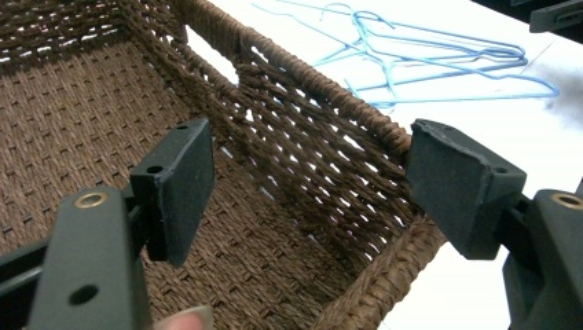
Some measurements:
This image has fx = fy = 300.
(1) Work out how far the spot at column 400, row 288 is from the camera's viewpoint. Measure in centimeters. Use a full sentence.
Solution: In camera coordinates, the spot at column 400, row 288 has a depth of 8.4 cm.
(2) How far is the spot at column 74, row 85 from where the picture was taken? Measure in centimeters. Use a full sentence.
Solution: Along the camera's viewing axis, the spot at column 74, row 85 is 28.7 cm out.
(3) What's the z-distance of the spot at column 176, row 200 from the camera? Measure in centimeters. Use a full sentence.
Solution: The spot at column 176, row 200 sits 8.0 cm from the camera.
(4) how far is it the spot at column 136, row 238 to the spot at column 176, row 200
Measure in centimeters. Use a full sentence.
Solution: distance from the spot at column 136, row 238 to the spot at column 176, row 200 is roughly 1.3 cm
